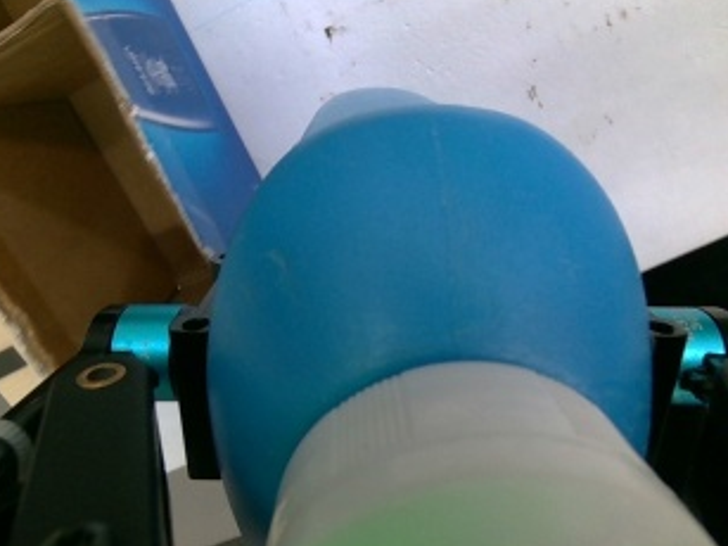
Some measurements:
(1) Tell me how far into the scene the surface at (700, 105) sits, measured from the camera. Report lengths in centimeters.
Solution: About 36.1 cm from the camera.
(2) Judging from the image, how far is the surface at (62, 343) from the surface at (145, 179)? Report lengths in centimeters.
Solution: My estimate is 15.6 cm.
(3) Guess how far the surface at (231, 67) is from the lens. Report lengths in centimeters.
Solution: Around 34.4 cm.
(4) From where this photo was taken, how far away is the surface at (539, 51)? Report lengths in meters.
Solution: Its depth is about 0.346 m.
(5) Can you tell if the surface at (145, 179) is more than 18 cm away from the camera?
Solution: Yes
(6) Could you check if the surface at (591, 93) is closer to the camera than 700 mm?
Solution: Yes
